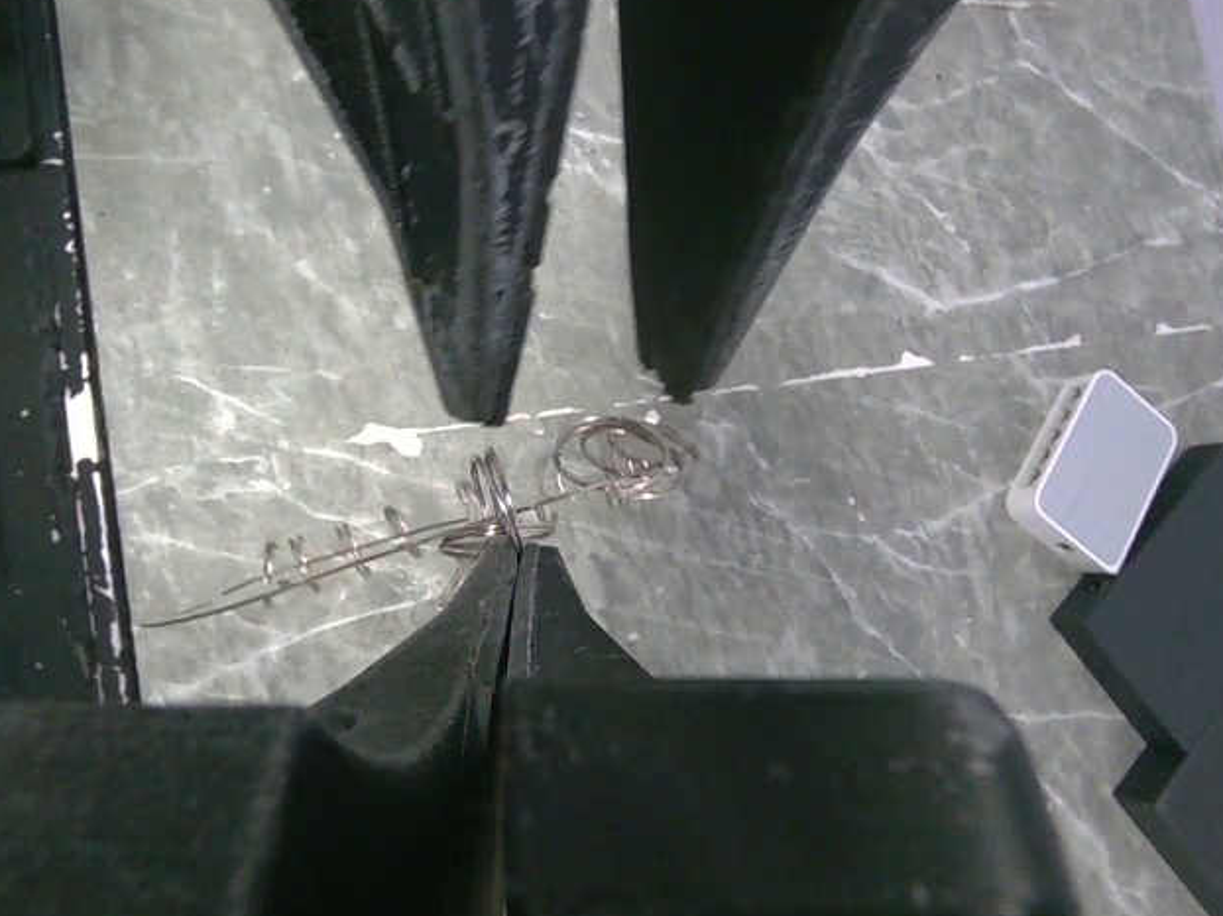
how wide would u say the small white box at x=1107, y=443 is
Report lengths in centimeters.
I'd say 7.5 cm.

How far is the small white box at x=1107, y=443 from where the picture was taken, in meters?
About 0.490 m.

